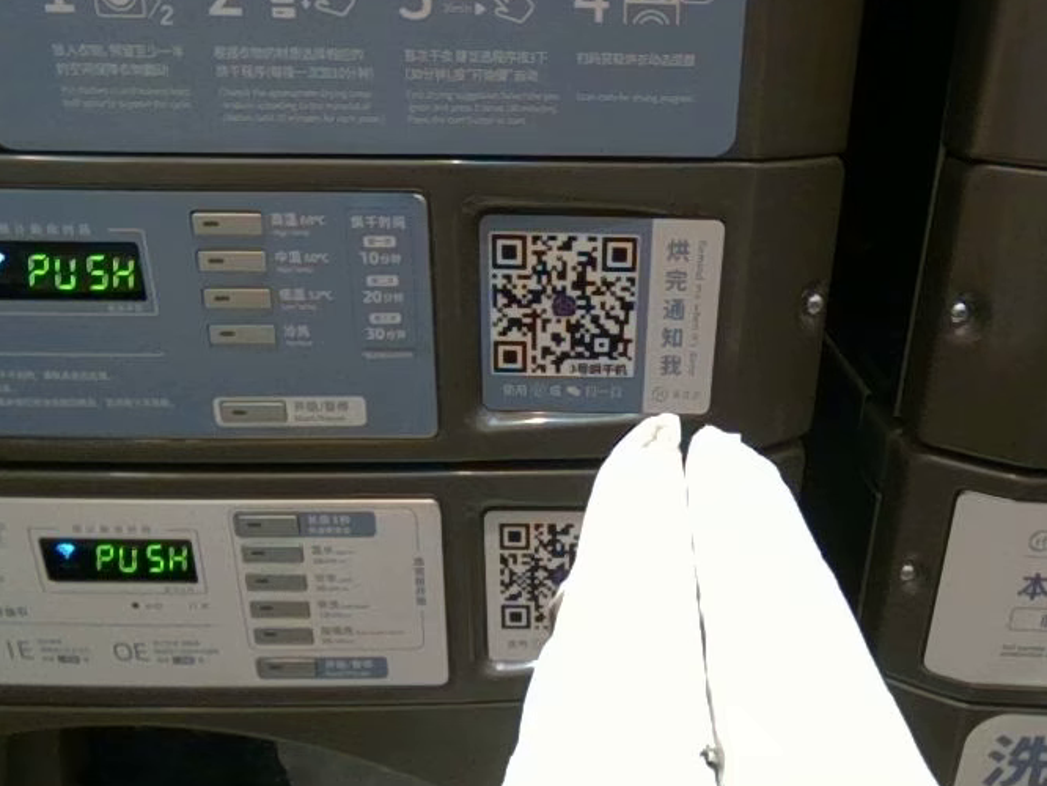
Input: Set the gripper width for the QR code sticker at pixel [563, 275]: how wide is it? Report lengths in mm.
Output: About 63 millimeters
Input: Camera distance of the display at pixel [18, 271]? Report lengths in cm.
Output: About 41 centimeters
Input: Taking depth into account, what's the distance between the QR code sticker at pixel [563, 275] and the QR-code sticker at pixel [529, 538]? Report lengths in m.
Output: About 0.12 meters
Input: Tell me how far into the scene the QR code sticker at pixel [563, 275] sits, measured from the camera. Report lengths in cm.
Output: About 43 centimeters
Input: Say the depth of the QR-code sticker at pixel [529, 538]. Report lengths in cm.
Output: About 49 centimeters
